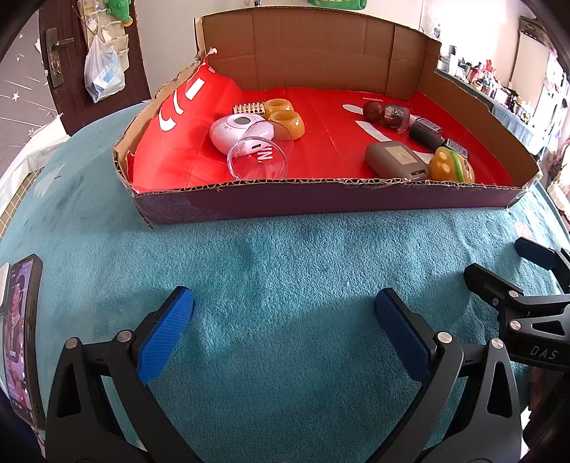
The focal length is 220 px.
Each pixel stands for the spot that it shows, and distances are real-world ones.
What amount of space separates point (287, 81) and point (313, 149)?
0.183 m

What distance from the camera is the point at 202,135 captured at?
0.170 m

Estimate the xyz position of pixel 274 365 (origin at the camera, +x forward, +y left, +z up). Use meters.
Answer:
(0.088, 0.004, -0.064)

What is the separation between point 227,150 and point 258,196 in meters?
0.076

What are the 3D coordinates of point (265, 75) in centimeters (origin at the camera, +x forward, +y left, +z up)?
(26.9, 2.7, 22.6)

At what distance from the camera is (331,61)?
25.4 centimetres

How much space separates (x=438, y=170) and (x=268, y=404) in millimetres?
194

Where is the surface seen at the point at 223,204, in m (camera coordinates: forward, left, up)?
(0.115, 0.032, 0.012)

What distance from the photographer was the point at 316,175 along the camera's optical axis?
0.160 m

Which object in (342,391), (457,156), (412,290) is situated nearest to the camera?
(342,391)

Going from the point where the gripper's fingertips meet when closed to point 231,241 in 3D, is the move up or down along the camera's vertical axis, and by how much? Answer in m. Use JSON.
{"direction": "up", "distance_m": 0.027}

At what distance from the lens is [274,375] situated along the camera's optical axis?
0.085 metres

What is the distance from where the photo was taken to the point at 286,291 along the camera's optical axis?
11.1 cm

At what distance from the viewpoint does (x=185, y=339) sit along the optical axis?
93 millimetres

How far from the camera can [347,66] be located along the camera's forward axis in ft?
0.849

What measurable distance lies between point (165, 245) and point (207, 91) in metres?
0.194

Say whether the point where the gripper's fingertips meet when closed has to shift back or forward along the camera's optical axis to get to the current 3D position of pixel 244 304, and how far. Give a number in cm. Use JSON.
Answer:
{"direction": "back", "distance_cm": 2.5}

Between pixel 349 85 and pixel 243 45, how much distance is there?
6.85 inches

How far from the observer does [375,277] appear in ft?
0.377

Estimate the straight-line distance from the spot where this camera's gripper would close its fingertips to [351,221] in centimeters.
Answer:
6.0

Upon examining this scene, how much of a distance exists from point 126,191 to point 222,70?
22.5 centimetres

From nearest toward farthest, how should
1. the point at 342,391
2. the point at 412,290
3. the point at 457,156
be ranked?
the point at 342,391 → the point at 412,290 → the point at 457,156

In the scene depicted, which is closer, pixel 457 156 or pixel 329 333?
pixel 329 333

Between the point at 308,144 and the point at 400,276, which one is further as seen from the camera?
the point at 308,144

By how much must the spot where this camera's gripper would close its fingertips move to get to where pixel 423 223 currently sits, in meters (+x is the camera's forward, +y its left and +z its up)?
(0.007, -0.103, 0.038)

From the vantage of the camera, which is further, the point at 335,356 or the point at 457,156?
the point at 457,156

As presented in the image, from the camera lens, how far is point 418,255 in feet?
0.404
